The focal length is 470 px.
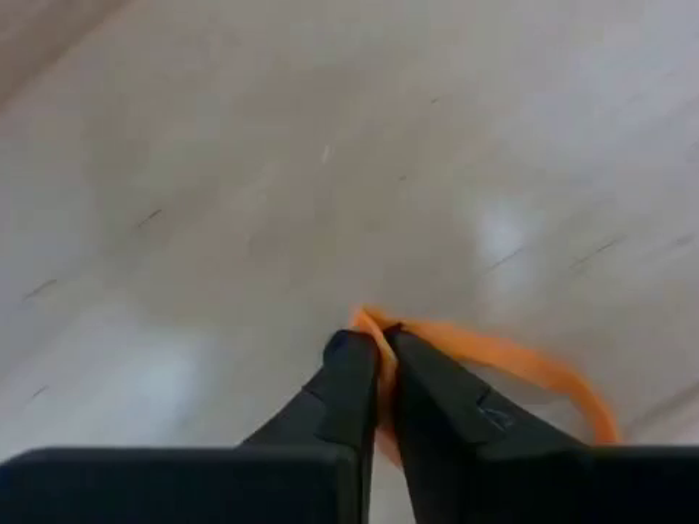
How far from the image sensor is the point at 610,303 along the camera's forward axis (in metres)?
0.105

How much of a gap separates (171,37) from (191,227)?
3.8 cm

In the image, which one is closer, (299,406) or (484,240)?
(299,406)

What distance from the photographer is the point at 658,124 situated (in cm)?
9.6

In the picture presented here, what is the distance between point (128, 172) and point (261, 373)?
53mm

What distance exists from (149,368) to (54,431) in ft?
0.100

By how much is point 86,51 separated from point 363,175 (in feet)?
0.196

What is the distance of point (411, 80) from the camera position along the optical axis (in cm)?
9.3

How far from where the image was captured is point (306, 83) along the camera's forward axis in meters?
0.093

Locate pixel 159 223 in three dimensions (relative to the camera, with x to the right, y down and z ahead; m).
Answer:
(-0.041, -0.008, 0.100)

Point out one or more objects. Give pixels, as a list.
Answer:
- orange rubber band (510,357)

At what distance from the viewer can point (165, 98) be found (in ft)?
0.308

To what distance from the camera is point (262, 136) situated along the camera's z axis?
0.096 meters

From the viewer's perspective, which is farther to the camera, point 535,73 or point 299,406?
point 535,73

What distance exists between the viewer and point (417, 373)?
0.269ft

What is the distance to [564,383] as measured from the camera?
108 millimetres

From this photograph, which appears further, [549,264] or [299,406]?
[549,264]

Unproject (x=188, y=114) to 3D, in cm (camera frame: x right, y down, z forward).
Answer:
(-3.3, -3.0, 9.5)
